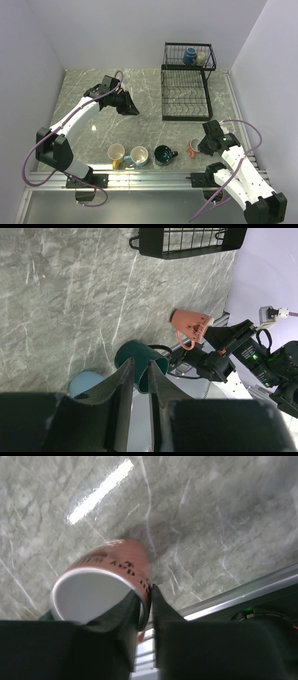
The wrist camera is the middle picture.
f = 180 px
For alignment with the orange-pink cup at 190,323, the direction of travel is right.
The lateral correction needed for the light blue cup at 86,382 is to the left.
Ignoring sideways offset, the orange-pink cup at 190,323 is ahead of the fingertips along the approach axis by 22.6 cm.
